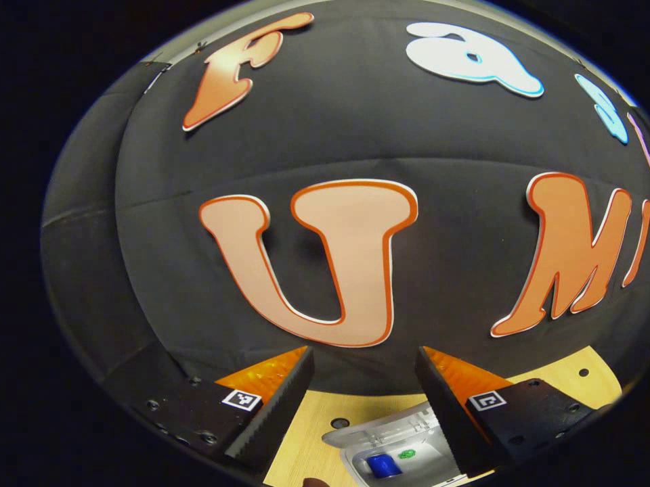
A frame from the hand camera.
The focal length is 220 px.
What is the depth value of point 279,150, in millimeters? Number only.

258

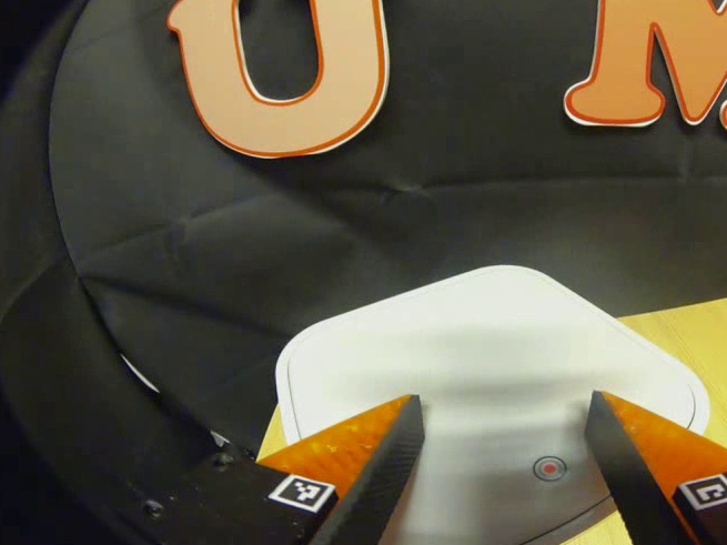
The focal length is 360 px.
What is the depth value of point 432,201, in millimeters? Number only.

400

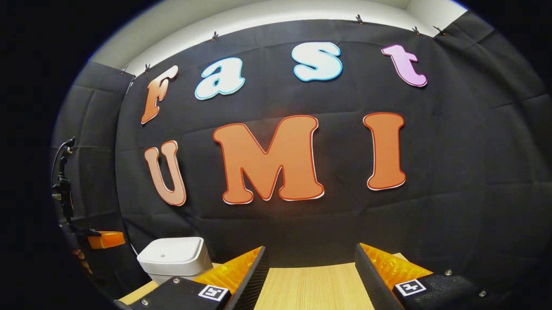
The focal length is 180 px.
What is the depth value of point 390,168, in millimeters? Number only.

500

